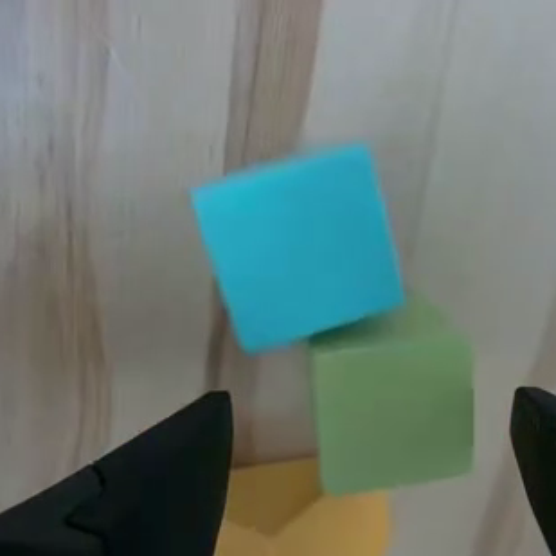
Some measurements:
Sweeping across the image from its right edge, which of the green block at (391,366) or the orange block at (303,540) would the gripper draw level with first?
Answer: the green block
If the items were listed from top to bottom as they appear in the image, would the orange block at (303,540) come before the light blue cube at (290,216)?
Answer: no
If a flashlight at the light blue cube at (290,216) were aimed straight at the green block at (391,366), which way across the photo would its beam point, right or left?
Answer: right
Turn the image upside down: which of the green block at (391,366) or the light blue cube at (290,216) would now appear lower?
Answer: the light blue cube
